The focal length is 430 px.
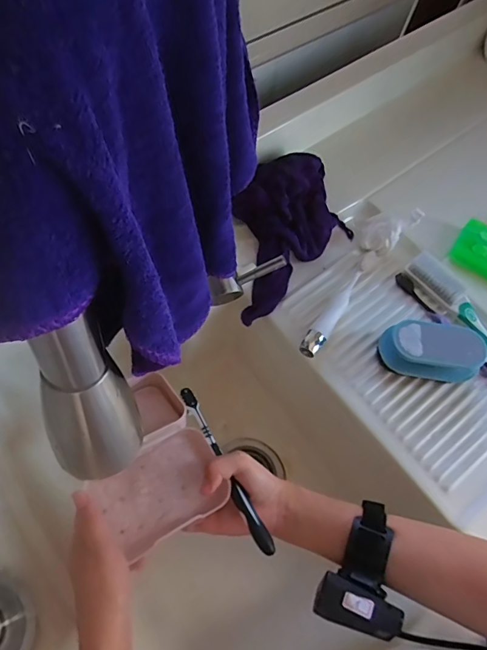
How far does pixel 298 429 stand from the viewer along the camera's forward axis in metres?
0.643

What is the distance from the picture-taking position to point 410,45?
30.30 inches

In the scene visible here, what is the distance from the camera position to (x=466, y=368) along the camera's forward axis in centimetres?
47.7

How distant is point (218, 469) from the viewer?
413 mm

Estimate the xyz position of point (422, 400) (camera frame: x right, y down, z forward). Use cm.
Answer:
(20.9, 8.8, 50.9)

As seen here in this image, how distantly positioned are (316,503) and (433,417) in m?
0.184

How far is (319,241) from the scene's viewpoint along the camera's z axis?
55.7cm

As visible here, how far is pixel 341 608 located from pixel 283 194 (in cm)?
43.8

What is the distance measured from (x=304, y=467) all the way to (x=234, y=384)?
0.162 m

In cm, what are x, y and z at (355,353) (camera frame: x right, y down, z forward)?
(13.7, 3.5, 53.2)

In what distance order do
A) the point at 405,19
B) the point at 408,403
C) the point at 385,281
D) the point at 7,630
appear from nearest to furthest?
the point at 7,630 < the point at 408,403 < the point at 385,281 < the point at 405,19

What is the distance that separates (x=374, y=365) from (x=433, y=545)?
210 mm

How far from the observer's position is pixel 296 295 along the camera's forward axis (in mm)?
557

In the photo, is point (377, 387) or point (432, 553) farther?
point (377, 387)

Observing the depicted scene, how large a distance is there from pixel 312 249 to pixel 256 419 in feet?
0.904

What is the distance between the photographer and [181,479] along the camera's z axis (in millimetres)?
416

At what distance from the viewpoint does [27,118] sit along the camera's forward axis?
108mm

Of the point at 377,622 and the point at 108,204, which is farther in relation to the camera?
the point at 377,622

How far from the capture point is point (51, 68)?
10.7 cm

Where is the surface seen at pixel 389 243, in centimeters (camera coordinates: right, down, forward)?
(19.1, -10.6, 56.9)

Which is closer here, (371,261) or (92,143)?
(92,143)

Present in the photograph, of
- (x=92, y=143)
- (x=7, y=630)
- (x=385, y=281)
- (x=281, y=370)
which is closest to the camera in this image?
(x=92, y=143)

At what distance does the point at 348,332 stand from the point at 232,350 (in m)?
0.207
